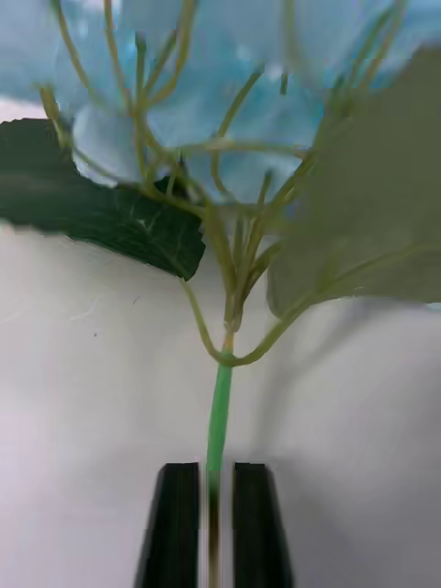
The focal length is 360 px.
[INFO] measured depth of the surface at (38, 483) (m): 0.121
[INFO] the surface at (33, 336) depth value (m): 0.130
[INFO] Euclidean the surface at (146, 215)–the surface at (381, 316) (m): 0.084
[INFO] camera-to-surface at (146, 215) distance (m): 0.118
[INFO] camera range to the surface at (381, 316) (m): 0.117
